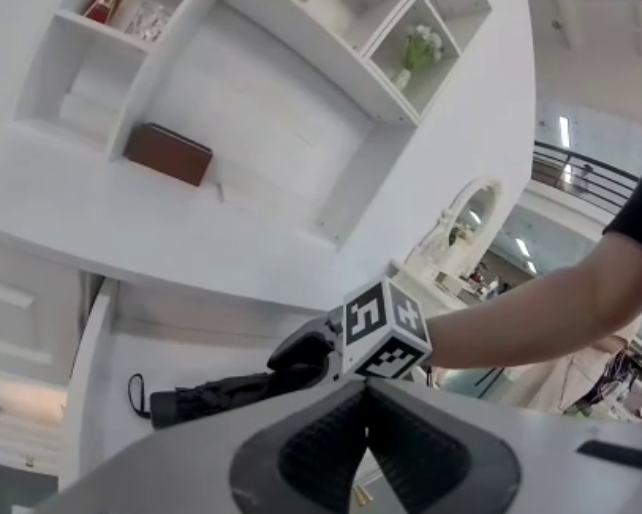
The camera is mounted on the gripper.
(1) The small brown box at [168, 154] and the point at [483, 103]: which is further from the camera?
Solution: point at [483, 103]
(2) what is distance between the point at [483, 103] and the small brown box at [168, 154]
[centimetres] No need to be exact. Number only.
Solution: 153
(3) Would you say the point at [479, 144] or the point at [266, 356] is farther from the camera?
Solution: point at [479, 144]
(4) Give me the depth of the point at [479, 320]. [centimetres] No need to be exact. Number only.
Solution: 22
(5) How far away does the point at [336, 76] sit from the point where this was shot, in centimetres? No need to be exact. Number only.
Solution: 69
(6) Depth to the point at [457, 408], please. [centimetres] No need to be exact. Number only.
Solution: 7
